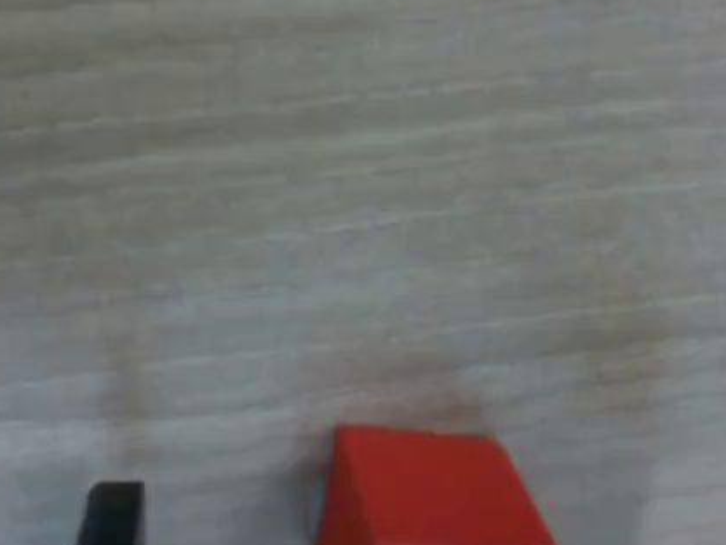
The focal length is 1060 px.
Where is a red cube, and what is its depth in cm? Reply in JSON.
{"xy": [425, 497], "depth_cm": 14.7}
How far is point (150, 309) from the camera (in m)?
0.15
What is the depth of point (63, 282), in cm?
14.9
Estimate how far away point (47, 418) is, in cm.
15.6
